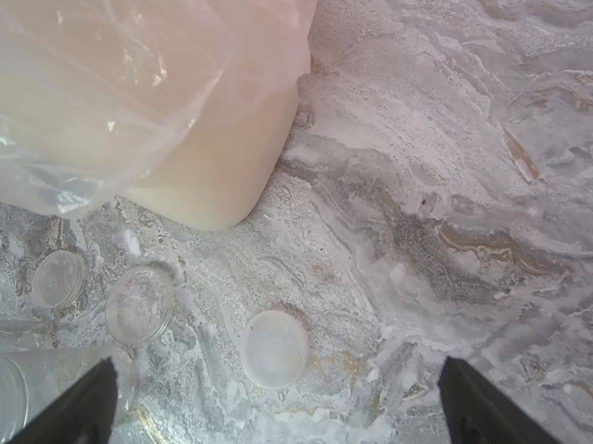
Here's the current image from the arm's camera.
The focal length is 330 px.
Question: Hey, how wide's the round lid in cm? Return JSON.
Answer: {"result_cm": 5.8}

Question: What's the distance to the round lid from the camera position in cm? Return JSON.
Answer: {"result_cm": 27.5}

